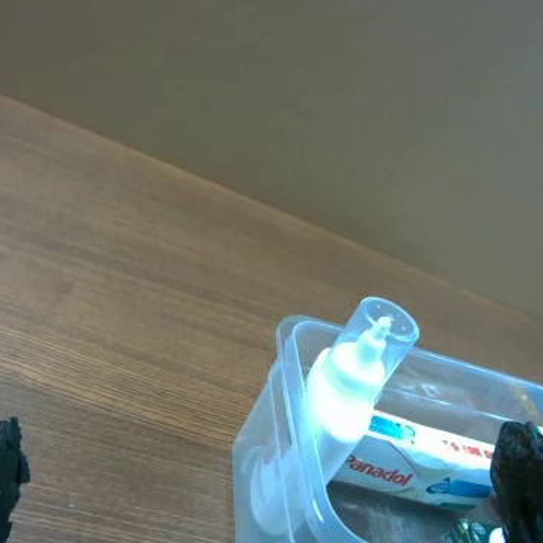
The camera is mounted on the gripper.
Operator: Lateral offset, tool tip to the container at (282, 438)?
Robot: 1.1 centimetres to the right, more or less.
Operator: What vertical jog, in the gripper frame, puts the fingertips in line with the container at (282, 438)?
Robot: It's 9.5 centimetres down in the gripper's frame.
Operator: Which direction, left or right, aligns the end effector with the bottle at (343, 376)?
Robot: Easy: right.
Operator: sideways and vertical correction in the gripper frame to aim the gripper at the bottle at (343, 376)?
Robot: It's 3.8 centimetres to the right and 6.8 centimetres down in the gripper's frame.
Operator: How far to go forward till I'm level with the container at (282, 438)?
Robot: Something like 9.9 centimetres.
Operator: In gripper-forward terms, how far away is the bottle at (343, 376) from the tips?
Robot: About 10.9 centimetres along the axis.
